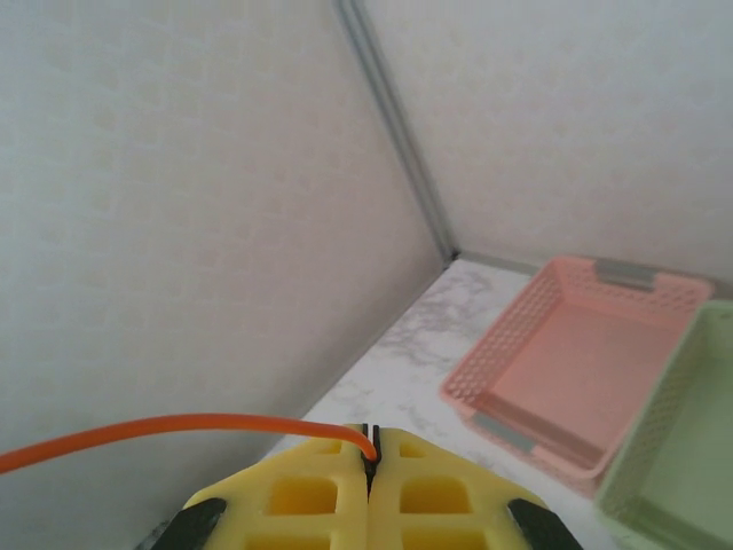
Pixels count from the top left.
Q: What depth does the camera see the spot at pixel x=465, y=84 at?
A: 66 centimetres from the camera.
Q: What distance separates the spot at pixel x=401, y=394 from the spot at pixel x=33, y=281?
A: I'd say 52 centimetres.
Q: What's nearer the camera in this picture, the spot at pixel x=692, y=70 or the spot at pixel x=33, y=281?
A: The closer one is the spot at pixel x=692, y=70.
